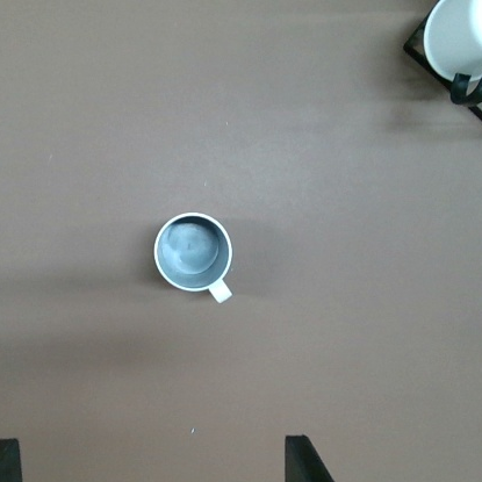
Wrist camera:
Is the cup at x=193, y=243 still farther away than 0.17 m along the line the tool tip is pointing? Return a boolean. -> True
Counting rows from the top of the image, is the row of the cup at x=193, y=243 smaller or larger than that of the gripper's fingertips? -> Smaller.
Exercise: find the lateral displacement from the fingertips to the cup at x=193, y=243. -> Right 2.6 cm.
